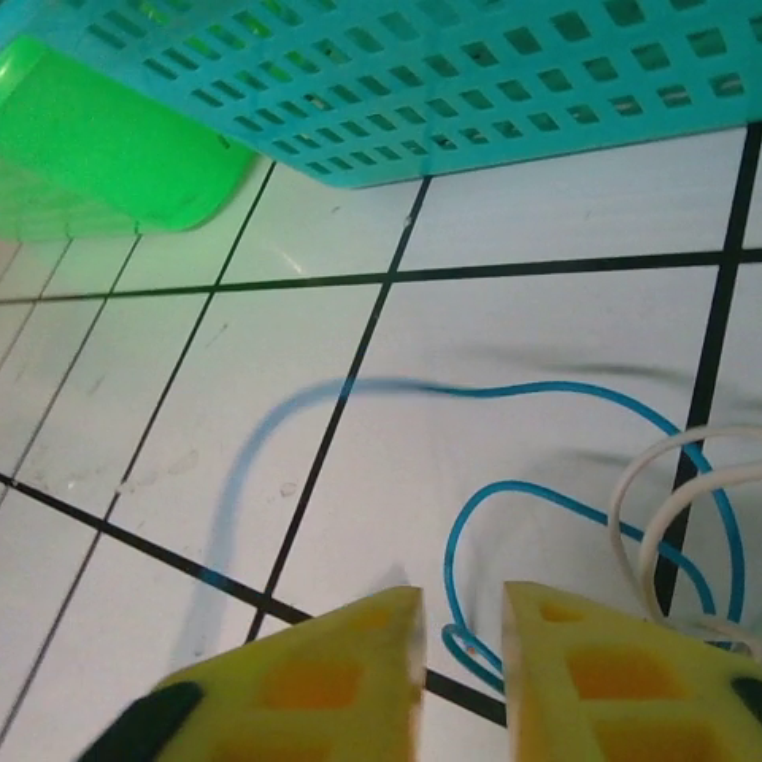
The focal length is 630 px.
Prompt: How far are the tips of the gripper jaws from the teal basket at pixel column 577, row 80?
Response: ~0.110 metres

